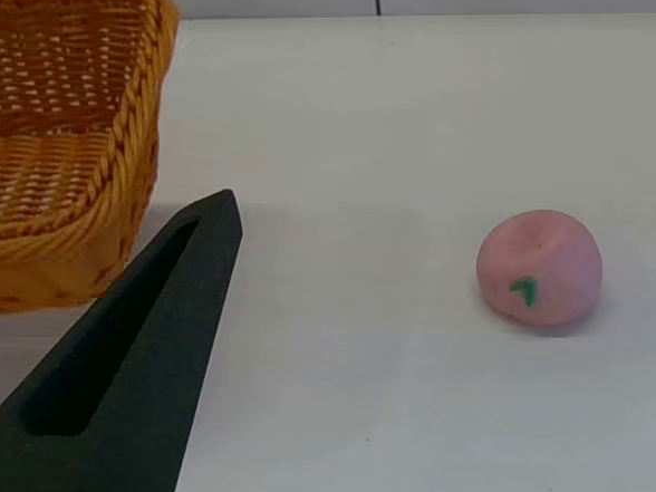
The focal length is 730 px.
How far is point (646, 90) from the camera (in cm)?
55.4
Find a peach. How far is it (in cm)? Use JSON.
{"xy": [539, 267], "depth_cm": 34.7}
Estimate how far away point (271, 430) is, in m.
0.33
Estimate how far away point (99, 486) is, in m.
0.07
